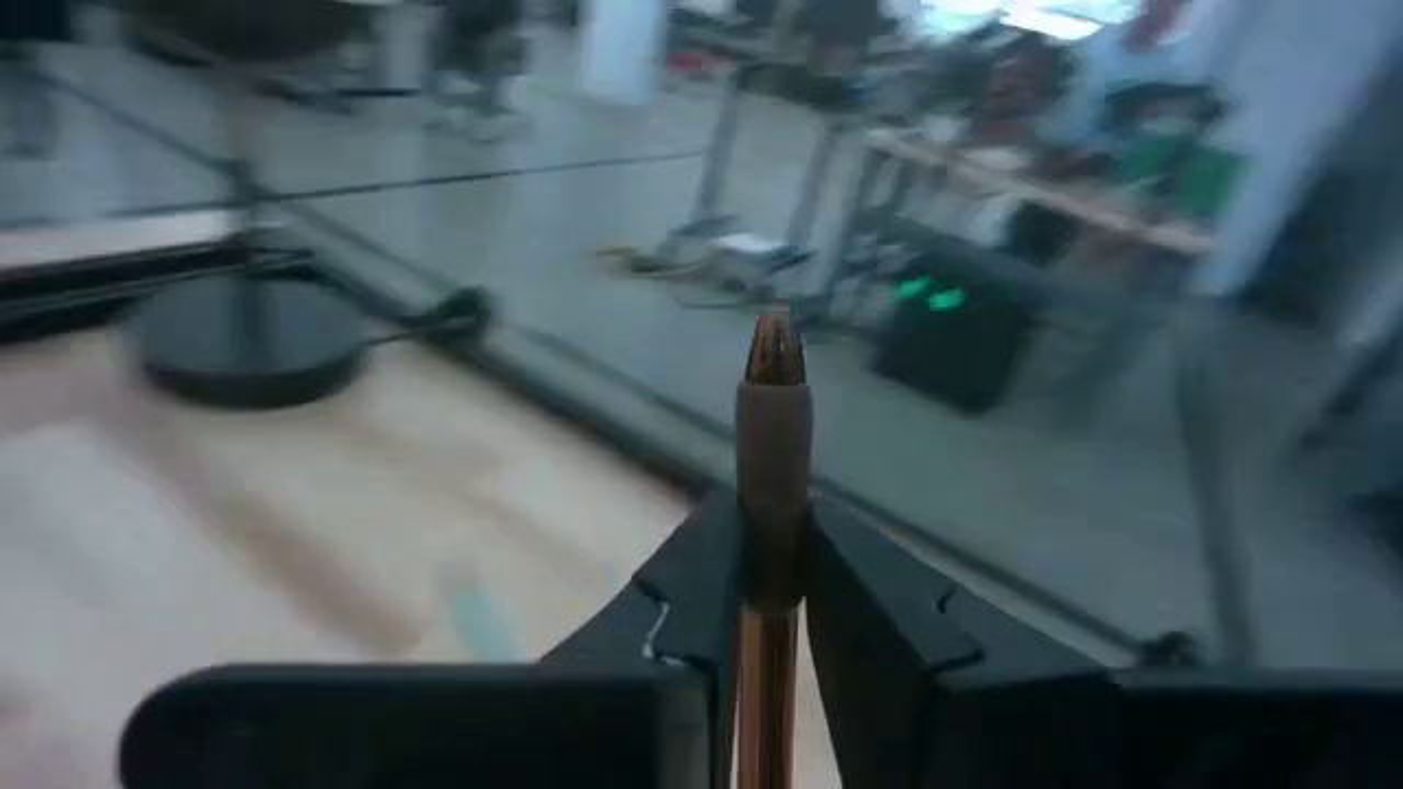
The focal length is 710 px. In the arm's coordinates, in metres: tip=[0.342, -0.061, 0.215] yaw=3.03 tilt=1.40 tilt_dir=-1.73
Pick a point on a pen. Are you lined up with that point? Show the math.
Pen: pixel (770, 439)
Where the gripper would land, going straight down: (773, 518)
Error right in the picture ≈ -0.007 m
Error up in the picture ≈ -0.005 m (measured in the arm's xy plane; from this camera angle, the point appears above the landing spot)
Picture right, in the arm's axes = (cos(yaw), sin(yaw)) = (cos(3.03), sin(3.03)) = (-0.994, 0.111)
Picture up, in the arm's axes = (-sin(yaw), cos(yaw)) = (-0.111, -0.994)
Move = error right × picture right + error up × picture up = -0.007 × (-0.994, 0.111) + (-0.005) × (-0.111, -0.994) = (0.008, 0.004) m
Target = tip + move = (0.342, -0.061) + (0.008, 0.004) = (0.350, -0.057) m
Distance to move = √(0.008² + 0.004²) = 0.009 m
Lined up (within 0.02 m)? 0.009 < 0.02, so yes
